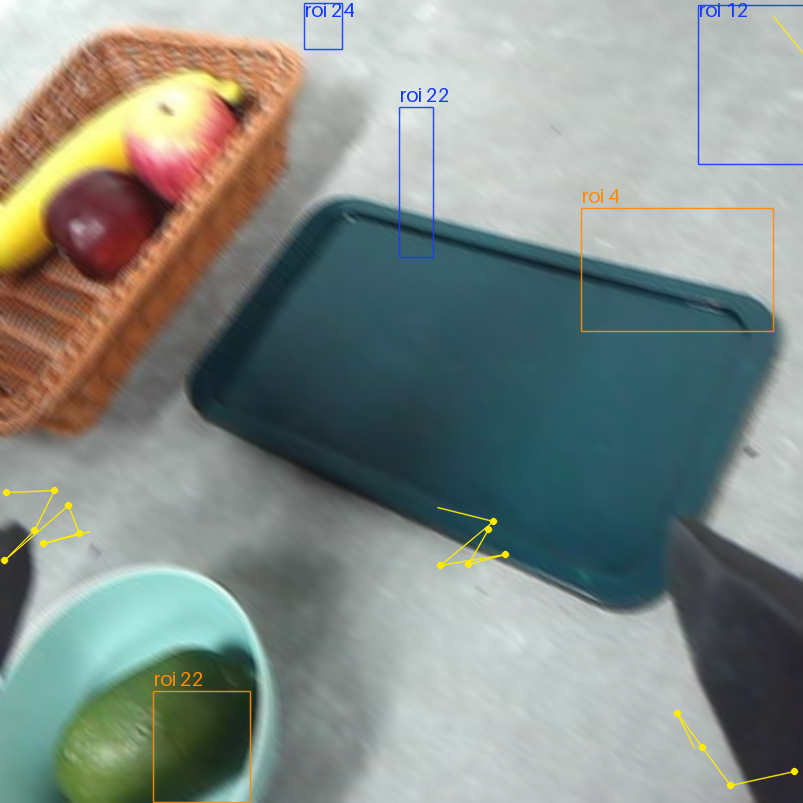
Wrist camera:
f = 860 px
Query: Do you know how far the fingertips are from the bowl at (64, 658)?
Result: My estimate: 28.6 cm.
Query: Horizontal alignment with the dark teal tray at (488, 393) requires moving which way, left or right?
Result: Going by the photo, right.
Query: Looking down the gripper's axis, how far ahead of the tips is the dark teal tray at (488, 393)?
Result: The dark teal tray at (488, 393) is 28.0 cm ahead.
